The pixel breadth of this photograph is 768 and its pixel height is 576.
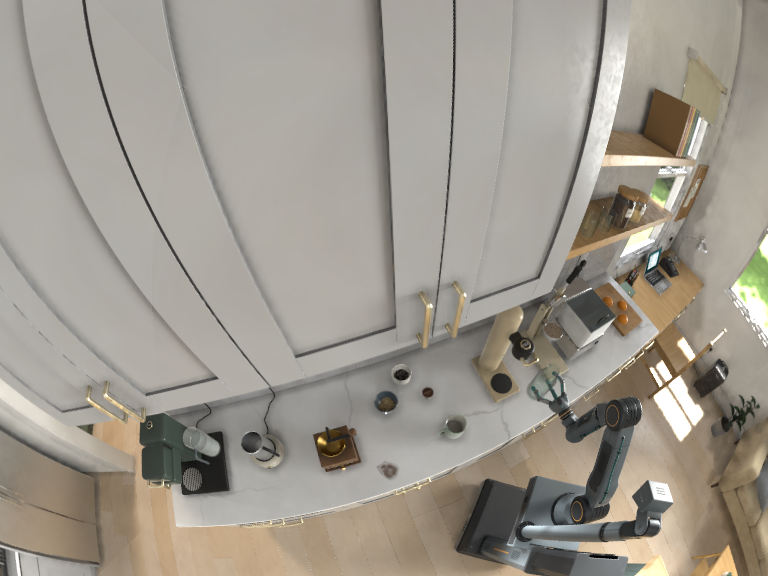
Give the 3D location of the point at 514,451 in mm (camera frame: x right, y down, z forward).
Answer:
(951, 1191, 1779)

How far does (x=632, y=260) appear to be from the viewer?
180.4 centimetres

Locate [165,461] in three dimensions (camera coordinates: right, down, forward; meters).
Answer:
(-0.798, 0.634, 0.737)

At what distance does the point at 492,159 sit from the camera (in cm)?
39.8

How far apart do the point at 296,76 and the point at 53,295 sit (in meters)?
0.52

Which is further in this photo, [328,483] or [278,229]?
[328,483]

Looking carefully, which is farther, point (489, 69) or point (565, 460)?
point (565, 460)

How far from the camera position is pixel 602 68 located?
31.1cm

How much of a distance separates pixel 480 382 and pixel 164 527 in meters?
2.63

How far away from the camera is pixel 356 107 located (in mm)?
298

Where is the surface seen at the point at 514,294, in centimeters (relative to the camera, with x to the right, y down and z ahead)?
(33.0, 1.6, 69.8)

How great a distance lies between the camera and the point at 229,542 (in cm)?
134.1

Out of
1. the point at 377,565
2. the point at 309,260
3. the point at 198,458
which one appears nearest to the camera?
the point at 309,260

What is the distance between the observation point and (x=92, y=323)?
0.34 m

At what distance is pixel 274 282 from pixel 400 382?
93.5 cm

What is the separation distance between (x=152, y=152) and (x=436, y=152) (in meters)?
0.35

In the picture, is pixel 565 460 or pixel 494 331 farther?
pixel 565 460

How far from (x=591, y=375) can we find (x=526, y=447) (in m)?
0.95

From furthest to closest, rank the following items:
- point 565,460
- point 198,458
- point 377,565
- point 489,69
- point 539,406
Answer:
1. point 565,460
2. point 377,565
3. point 539,406
4. point 198,458
5. point 489,69

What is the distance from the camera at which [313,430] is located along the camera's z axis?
44.43 inches

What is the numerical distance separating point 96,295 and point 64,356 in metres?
0.23

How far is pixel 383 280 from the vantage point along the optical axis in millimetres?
517

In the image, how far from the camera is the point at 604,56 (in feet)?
0.96
